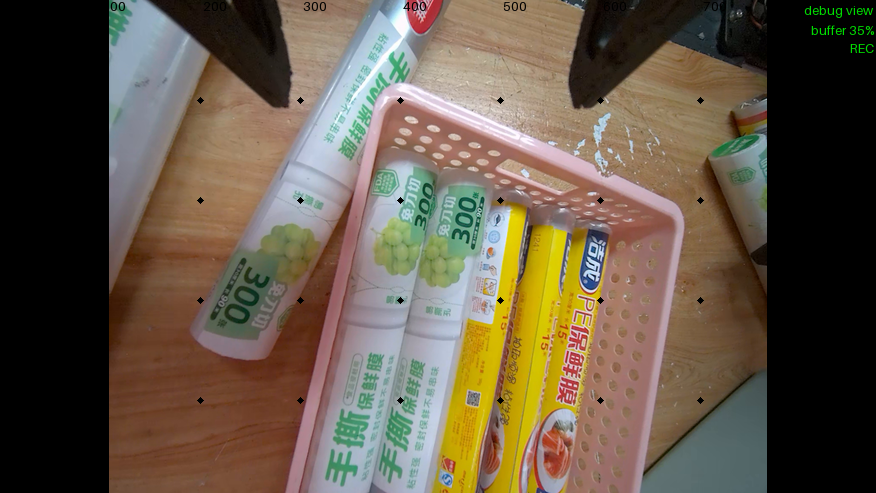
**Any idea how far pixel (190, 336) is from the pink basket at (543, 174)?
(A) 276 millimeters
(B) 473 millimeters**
A

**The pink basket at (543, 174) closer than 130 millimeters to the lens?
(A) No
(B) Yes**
A

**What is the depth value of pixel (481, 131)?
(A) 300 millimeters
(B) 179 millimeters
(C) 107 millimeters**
B

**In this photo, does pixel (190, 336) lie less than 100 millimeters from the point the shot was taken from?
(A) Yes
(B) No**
B

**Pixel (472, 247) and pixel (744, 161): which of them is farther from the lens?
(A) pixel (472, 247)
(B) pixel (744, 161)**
B

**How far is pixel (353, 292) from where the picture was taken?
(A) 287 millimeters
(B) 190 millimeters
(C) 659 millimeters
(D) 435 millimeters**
B

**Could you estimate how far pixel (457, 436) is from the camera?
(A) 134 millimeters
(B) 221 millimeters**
B

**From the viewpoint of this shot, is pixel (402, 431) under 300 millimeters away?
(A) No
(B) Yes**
B

